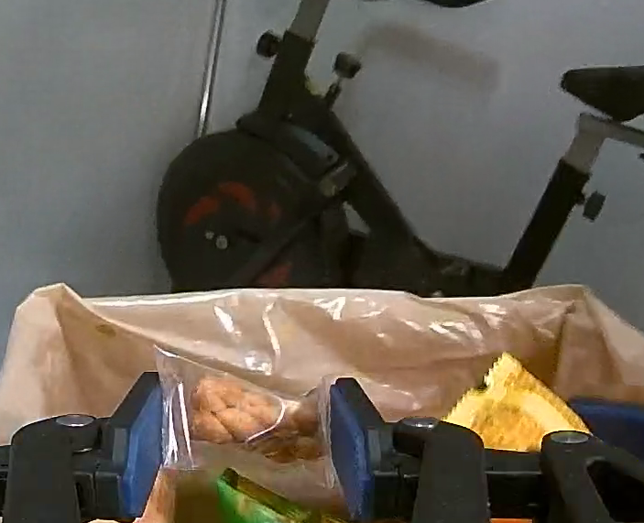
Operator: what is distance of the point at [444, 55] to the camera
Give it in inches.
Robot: Its depth is about 54.0 inches.
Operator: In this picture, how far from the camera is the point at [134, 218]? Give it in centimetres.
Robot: Looks like 150.7 centimetres.
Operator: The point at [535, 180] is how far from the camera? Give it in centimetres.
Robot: Looks like 134.1 centimetres.
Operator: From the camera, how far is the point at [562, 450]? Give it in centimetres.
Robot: Approximately 9.6 centimetres.
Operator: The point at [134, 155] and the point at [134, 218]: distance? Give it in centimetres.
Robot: I get 14.8 centimetres.
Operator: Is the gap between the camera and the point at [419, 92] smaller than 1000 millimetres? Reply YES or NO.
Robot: NO.
